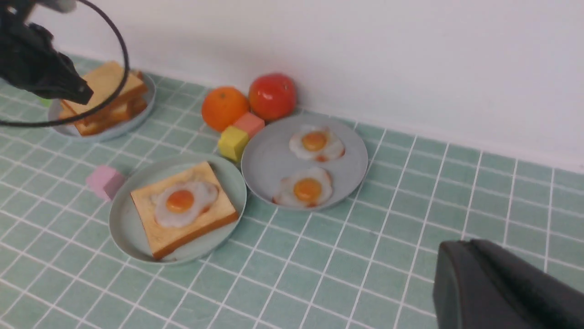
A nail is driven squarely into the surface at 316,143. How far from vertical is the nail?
7 degrees
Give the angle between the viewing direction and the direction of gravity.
43 degrees
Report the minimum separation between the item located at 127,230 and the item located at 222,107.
47 mm
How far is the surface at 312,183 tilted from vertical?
82 degrees
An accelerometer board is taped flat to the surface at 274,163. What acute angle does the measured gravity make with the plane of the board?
89 degrees
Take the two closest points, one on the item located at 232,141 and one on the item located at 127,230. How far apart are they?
13 mm
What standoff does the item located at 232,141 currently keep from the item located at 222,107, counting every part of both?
10 mm
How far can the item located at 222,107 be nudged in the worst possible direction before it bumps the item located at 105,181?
148 mm
